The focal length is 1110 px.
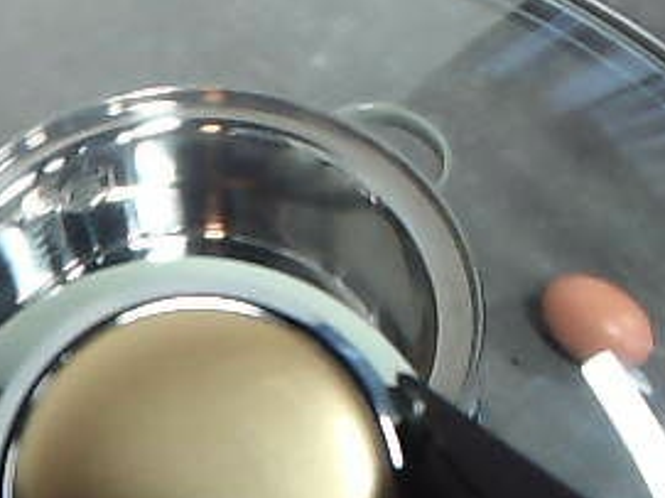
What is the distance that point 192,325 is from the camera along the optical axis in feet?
0.370

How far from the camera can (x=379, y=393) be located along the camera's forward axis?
0.383 ft

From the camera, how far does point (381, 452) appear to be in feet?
0.373

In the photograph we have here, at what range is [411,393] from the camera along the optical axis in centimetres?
12.5

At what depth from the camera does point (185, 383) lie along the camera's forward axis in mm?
109

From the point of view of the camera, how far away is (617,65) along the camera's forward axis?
8.53 inches

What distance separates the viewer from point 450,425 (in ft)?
0.384

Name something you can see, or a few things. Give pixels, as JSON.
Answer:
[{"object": "egg", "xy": [595, 317]}]

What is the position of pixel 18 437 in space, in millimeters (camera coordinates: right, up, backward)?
(-32, -19, -111)

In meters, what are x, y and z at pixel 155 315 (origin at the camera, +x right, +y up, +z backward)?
(-0.018, -0.007, -0.113)

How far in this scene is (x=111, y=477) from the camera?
10.4cm

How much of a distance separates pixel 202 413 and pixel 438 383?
3.73 inches
